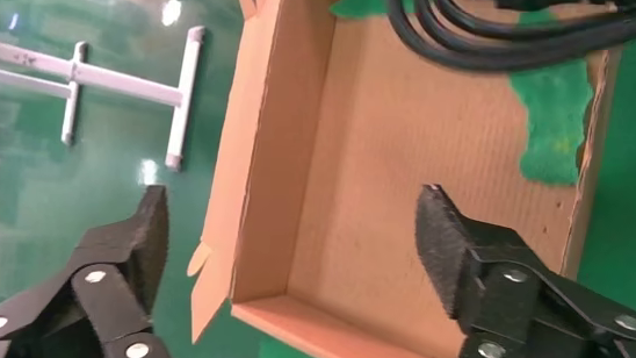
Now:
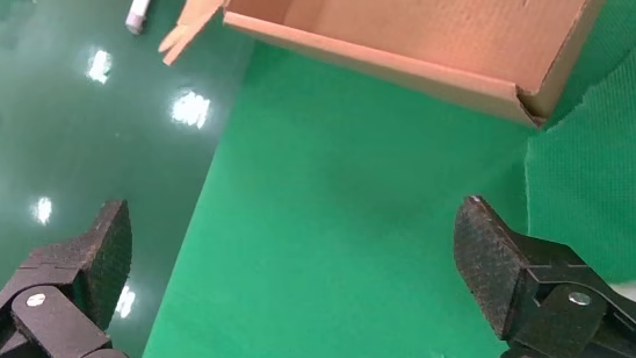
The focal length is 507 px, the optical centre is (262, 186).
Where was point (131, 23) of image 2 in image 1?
[170, 163]
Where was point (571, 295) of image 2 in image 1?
on the gripper
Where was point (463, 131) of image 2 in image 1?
out of view
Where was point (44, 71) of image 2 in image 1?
[100, 209]
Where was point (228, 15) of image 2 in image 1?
[233, 307]
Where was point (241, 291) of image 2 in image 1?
out of view
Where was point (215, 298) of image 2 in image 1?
out of view
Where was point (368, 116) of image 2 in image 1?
out of view
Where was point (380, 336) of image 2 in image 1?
out of view
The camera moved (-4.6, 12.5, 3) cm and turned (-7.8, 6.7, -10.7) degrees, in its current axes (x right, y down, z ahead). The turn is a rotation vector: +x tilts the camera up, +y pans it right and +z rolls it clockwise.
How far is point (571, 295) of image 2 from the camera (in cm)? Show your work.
In image 1: it moves with the camera, so can't triangulate
Depth: about 10.3 cm
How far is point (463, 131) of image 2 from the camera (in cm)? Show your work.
In image 1: out of view, so can't triangulate
Depth: about 25.9 cm
